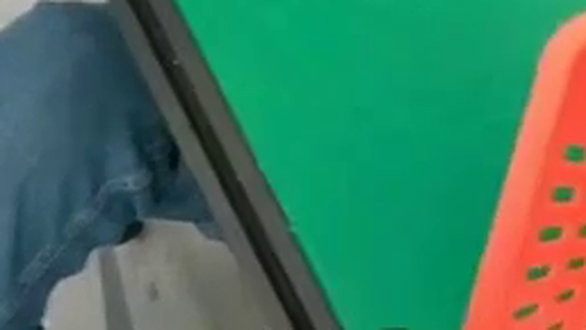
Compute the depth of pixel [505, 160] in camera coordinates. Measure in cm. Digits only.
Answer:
17.8
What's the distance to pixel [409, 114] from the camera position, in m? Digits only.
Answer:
0.191
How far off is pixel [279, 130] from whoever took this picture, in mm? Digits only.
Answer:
211
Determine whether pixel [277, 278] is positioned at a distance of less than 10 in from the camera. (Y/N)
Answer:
Y
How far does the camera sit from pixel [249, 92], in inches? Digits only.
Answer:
8.5
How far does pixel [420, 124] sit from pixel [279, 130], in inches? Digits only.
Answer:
1.6
